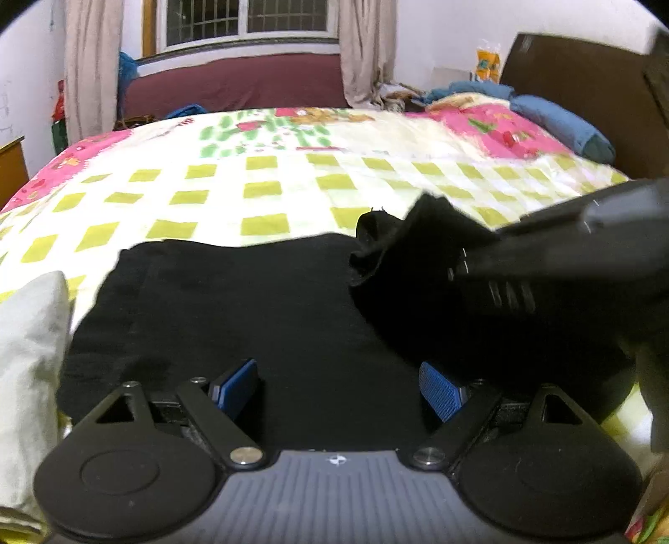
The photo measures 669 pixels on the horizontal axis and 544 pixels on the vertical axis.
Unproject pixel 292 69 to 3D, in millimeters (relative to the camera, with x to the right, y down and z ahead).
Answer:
(-299, -1456, 1668)

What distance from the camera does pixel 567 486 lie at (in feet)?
0.13

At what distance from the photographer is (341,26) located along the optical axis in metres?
1.50

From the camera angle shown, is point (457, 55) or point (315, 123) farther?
point (457, 55)

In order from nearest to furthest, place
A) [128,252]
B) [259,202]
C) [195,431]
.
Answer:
[195,431]
[128,252]
[259,202]

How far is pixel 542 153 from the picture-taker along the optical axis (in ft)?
2.10

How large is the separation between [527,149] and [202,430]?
91.8 centimetres

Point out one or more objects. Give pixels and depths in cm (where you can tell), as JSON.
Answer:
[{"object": "blue pillow", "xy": [560, 125], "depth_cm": 62.8}, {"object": "pants", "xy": [392, 242]}, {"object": "maroon couch", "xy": [234, 83], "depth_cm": 164.3}, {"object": "chequered bedspread", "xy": [259, 188], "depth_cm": 43.1}, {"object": "pale folded cloth", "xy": [29, 343]}]

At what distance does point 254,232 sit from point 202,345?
193 millimetres

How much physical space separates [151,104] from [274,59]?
2.911 ft

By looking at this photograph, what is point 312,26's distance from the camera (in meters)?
1.66

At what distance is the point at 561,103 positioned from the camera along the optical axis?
0.81 meters

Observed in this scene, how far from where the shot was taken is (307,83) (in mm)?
1733

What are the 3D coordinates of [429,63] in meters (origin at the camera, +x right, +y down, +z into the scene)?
(0.694, -1.706, 1.816)

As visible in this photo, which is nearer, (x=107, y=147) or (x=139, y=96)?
(x=107, y=147)

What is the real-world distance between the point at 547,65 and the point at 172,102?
84.70 inches

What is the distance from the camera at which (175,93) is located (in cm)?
156.5

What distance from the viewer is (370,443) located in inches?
5.00
